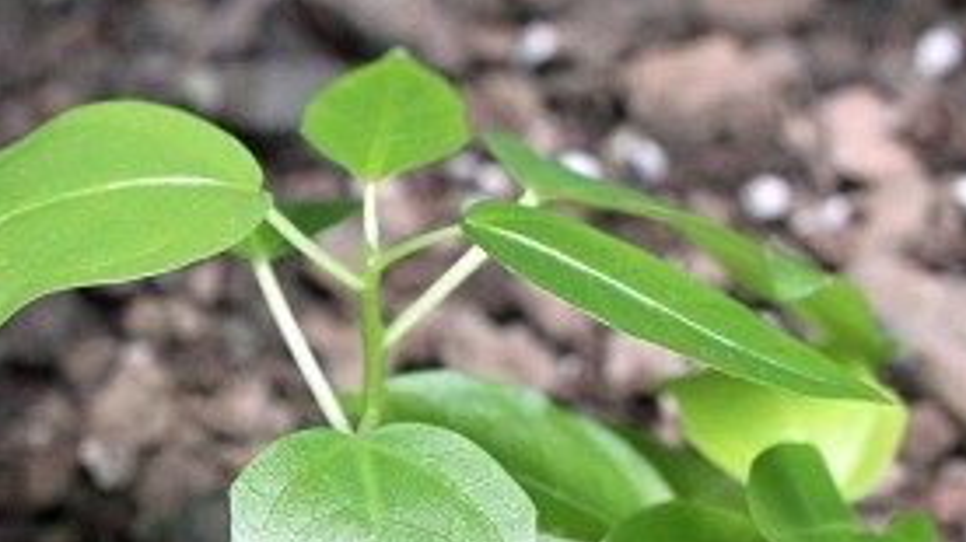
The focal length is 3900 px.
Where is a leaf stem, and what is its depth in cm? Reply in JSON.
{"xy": [299, 347], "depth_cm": 40.2}
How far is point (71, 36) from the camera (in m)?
0.532
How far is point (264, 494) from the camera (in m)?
0.384
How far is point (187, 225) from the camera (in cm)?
38.9
